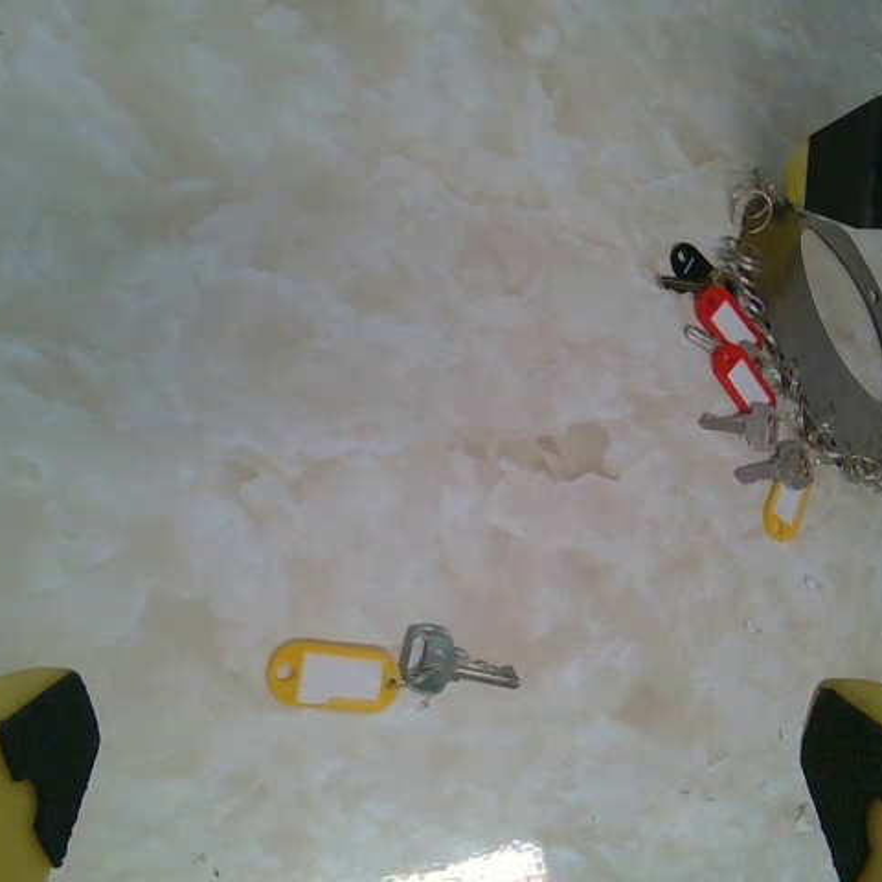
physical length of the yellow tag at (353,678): 4.8 cm
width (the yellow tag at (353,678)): 2.3 cm
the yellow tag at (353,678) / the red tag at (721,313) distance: 26.0 cm
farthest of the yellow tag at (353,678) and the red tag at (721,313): the red tag
